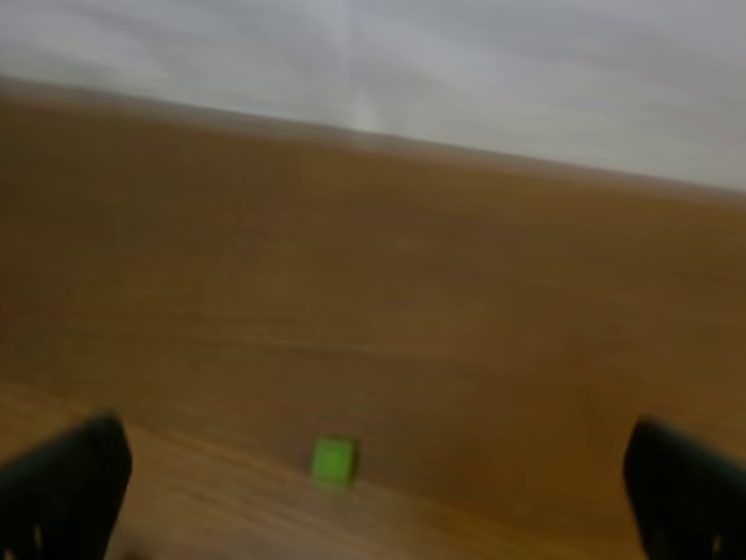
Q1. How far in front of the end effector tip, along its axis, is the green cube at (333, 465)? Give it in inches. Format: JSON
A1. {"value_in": 7.6}

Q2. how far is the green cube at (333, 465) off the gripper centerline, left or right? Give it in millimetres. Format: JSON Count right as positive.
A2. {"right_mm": -34}

